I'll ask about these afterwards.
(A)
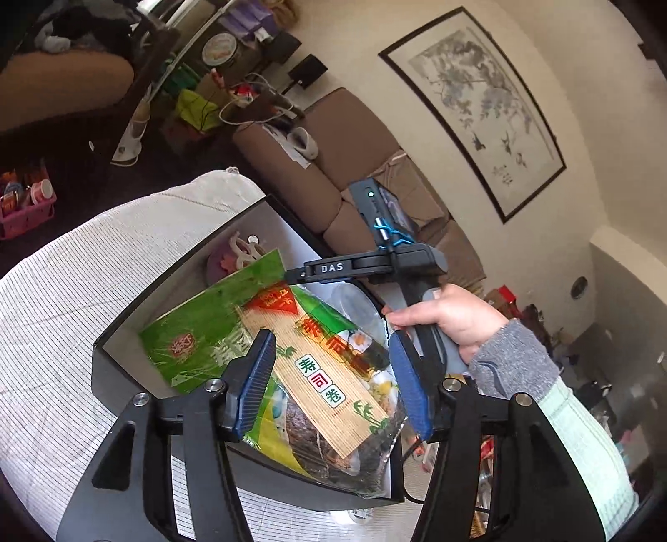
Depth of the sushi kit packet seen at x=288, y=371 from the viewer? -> 0.242 meters
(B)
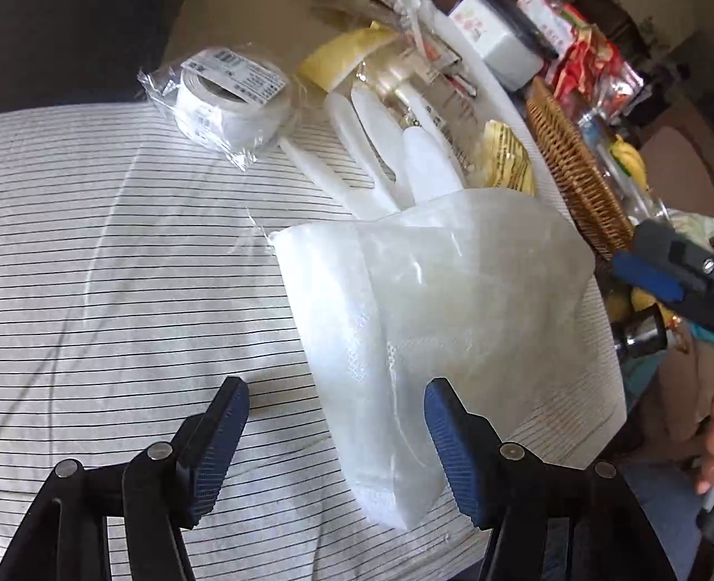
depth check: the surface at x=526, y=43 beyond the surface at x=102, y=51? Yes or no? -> yes
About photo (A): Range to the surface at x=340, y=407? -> 0.237 meters
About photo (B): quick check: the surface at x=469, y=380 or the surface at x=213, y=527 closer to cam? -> the surface at x=213, y=527
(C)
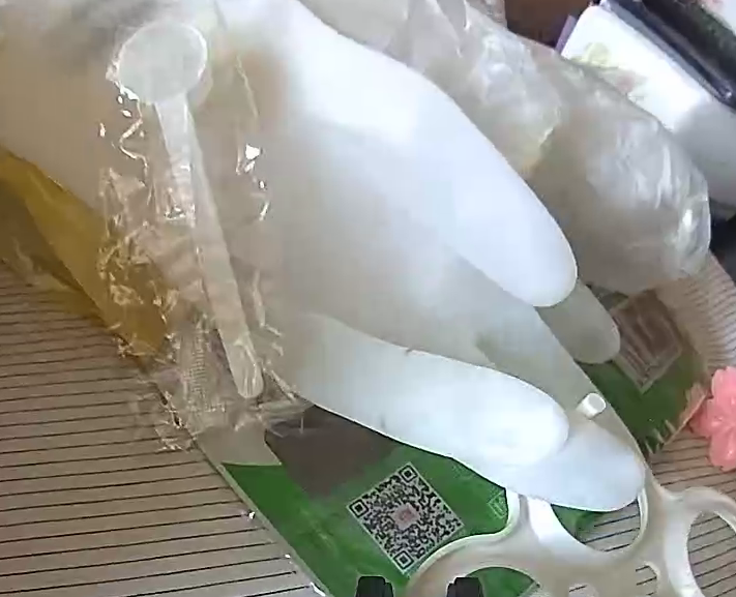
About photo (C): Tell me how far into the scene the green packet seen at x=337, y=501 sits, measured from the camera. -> 0.178 meters
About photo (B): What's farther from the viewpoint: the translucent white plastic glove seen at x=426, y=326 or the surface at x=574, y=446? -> the surface at x=574, y=446
